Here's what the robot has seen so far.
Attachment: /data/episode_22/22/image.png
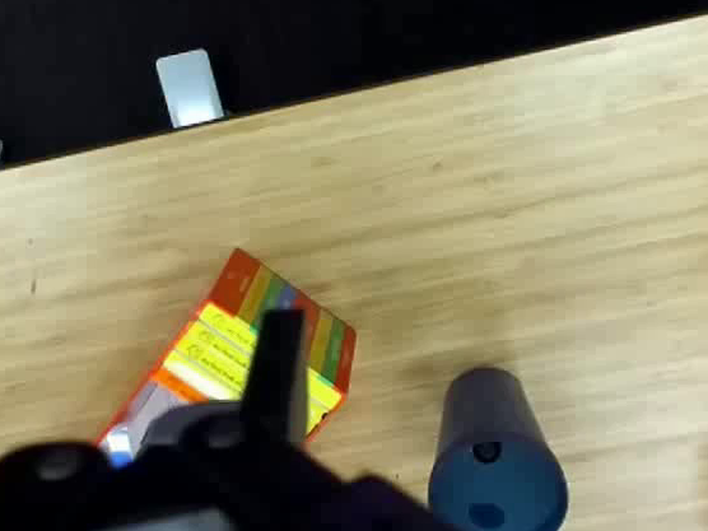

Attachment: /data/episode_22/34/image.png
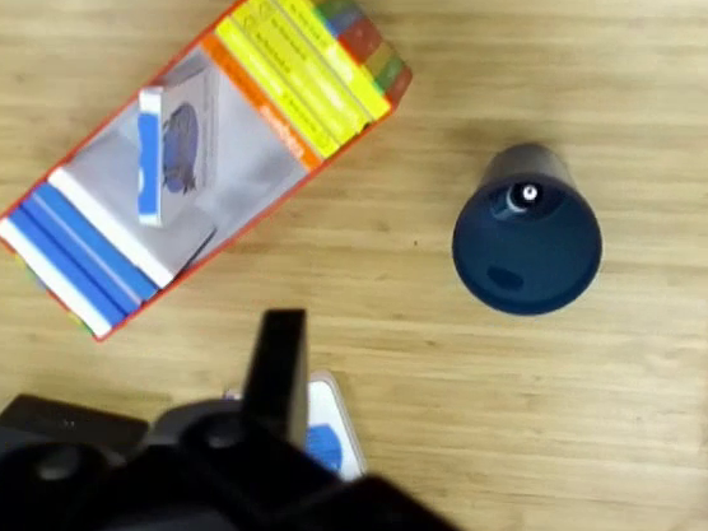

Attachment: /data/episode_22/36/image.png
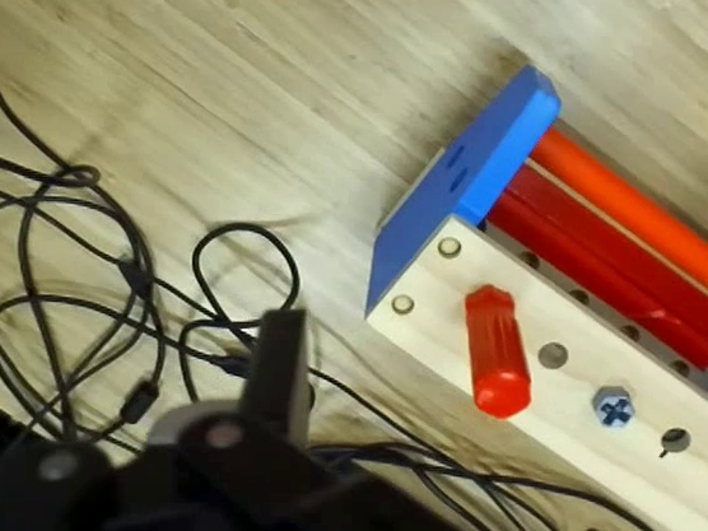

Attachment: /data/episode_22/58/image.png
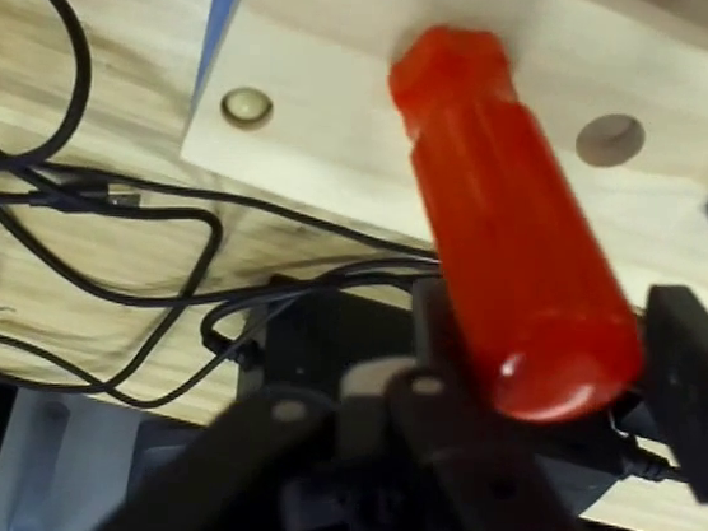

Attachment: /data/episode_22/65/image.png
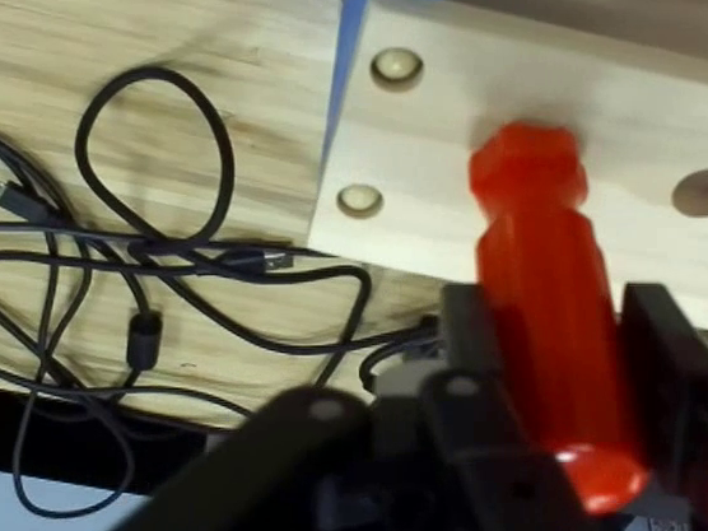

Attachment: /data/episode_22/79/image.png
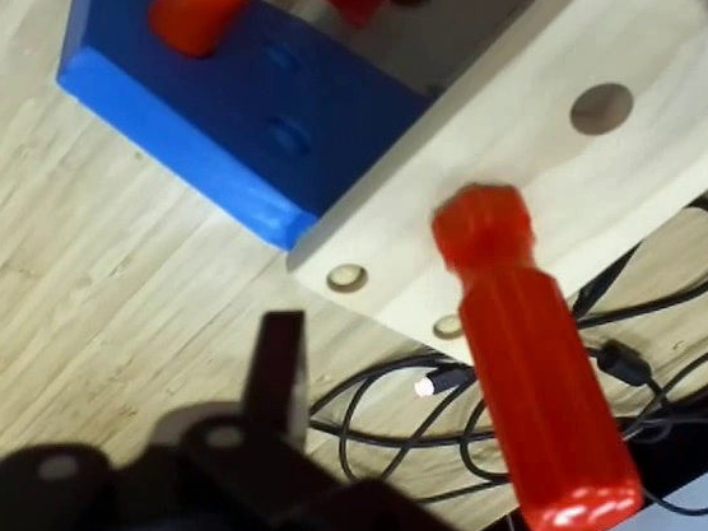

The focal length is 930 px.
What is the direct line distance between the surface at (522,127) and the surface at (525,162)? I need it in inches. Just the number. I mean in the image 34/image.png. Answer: 2.5
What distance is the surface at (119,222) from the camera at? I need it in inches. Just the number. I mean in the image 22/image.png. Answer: 26.3
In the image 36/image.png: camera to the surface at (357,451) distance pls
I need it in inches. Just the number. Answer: 24.5
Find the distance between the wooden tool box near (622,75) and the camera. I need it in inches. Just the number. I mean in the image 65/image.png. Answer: 7.4
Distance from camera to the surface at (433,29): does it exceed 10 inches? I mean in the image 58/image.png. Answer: No
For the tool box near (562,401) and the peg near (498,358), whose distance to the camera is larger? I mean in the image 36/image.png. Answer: tool box
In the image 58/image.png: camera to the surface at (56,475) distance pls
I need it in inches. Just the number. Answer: 24.2
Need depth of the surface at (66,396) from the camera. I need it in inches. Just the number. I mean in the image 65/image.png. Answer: 18.2
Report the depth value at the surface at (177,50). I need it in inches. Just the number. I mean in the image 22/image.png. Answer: 58.3
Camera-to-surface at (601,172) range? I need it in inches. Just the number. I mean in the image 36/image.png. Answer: 18.5
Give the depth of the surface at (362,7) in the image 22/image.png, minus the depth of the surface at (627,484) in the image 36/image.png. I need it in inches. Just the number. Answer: 37.4
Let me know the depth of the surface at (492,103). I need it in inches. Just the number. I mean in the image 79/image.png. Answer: 8.2
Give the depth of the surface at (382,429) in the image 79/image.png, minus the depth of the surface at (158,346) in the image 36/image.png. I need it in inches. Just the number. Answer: -3.8
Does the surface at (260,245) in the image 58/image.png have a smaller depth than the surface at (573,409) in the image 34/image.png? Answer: Yes
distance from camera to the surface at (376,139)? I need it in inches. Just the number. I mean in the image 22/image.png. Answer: 24.6
